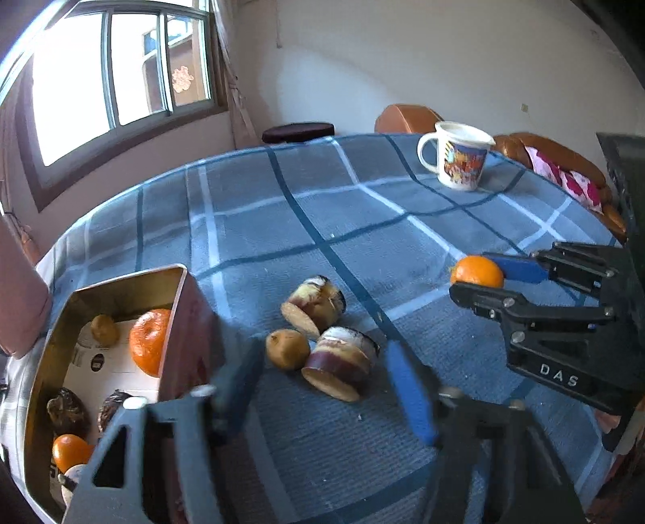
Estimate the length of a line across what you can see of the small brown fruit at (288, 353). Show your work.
True span ≈ 2.5 cm
Endpoints: (288, 329), (288, 371)
Span in pixels = 371 - 329 = 42 px
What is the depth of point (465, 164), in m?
0.303
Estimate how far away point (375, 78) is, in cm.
168.7
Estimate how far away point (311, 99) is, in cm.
192.1
